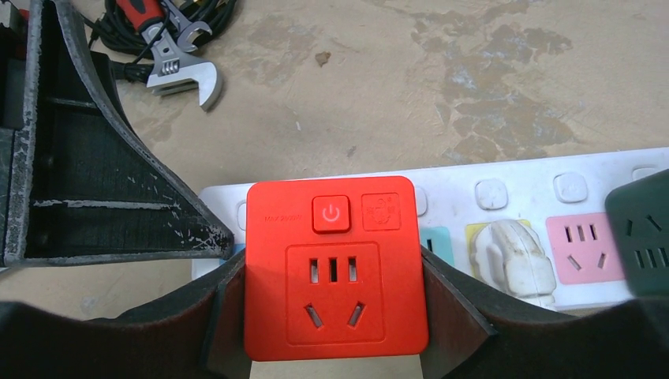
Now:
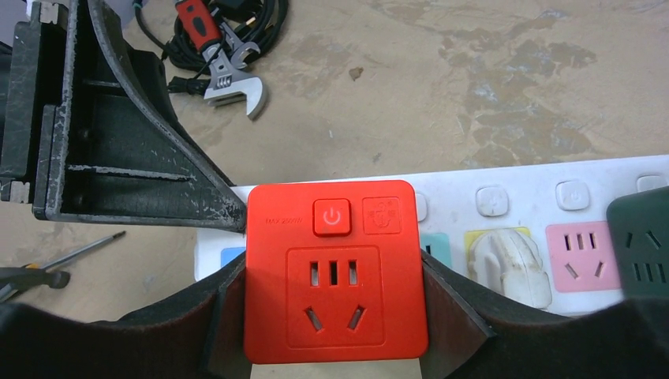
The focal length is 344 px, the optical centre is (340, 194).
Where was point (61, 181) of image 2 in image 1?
moved
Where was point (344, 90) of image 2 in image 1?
[310, 77]
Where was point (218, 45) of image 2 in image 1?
[160, 24]
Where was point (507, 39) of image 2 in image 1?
[482, 23]
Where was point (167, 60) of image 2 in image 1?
[98, 41]
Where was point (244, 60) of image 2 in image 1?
[194, 42]
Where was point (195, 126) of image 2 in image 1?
[138, 119]
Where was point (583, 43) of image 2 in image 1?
[558, 29]
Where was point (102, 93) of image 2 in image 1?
moved
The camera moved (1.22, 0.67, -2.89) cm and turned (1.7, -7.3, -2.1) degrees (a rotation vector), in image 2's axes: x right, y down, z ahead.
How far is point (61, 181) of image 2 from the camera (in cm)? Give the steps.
In image 1: it moved, so can't triangulate
Estimated depth ≈ 14.3 cm
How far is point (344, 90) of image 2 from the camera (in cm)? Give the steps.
In image 1: (310, 77)
Lens distortion: small
Corrected for the turn = (310, 77) rotated by (-1.7, 7.3, 2.1) degrees = (358, 88)
Parallax in x = 358 - 344 = 14 px
Pixels from centre = 358 - 340 = 18 px
Depth = (focal length · move right - pixels from centre · move ahead) / parallax = (344 · 1.22 - 18 · (-2.89)) / 14 = (419.68 - (-52.02)) / 14 = 471.7 / 14 = 33.7 cm
